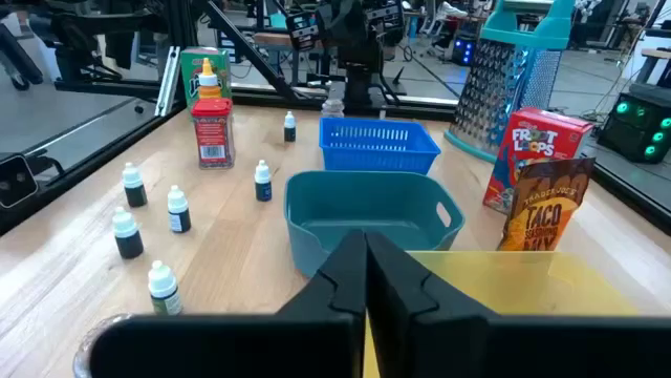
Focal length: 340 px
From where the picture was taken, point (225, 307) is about 0.27 meters away.
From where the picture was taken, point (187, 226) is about 0.34 meters away.
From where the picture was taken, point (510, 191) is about 0.40 meters away.
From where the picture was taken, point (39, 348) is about 0.23 meters away.
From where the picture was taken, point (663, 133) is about 2.74 meters away.
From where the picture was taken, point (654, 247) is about 0.38 meters away.
